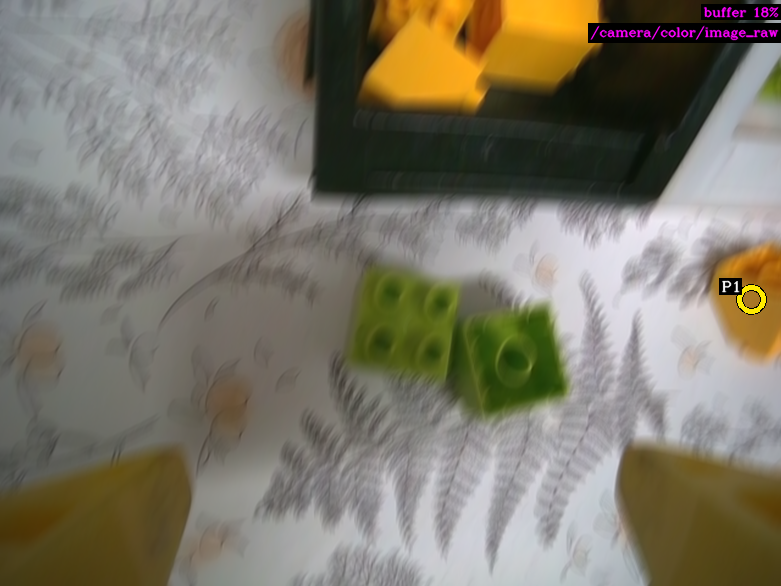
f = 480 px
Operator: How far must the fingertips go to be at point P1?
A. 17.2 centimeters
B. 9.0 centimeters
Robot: A. 17.2 centimeters
